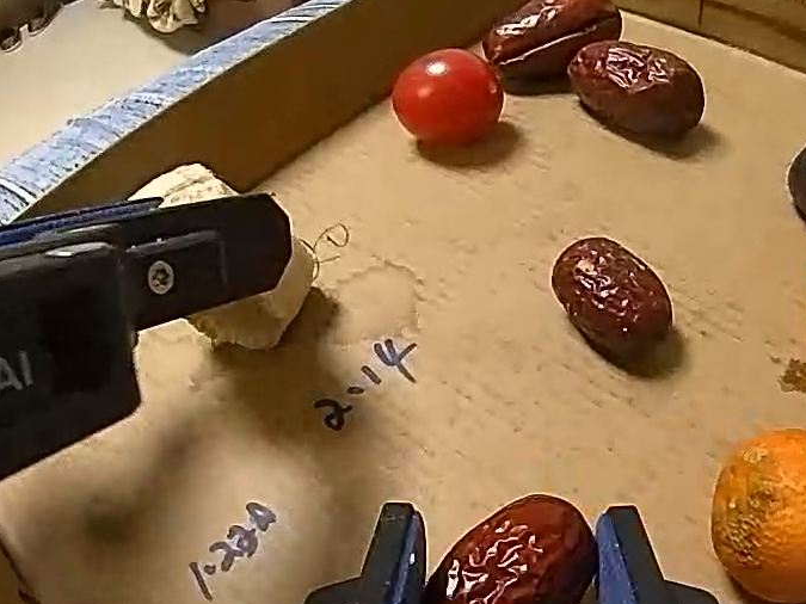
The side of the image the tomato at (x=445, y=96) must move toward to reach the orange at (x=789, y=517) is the right.
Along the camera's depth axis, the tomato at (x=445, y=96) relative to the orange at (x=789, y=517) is farther.
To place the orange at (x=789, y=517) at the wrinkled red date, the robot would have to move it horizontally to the left in the image.
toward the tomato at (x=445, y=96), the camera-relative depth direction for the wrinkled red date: farther
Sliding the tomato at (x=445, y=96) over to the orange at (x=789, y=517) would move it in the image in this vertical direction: down.
